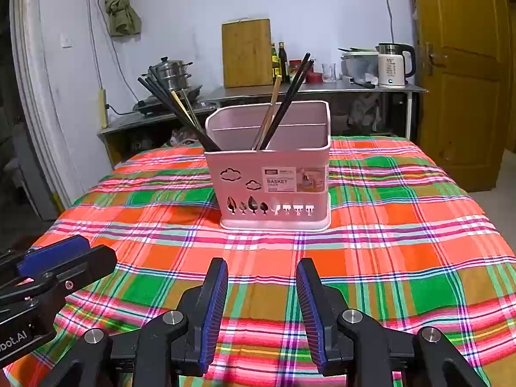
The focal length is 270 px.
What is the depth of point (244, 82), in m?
1.560
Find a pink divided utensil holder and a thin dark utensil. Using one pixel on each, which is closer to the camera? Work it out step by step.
Pink divided utensil holder: at (274, 189), depth ≈ 30.8 cm
Thin dark utensil: at (303, 71), depth ≈ 21.9 cm
Compare the depths: 21.9 < 30.8
Closer to the camera: thin dark utensil
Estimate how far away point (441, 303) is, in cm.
19.2
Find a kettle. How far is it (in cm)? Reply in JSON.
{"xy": [390, 60], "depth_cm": 106.9}
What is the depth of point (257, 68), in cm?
150.4
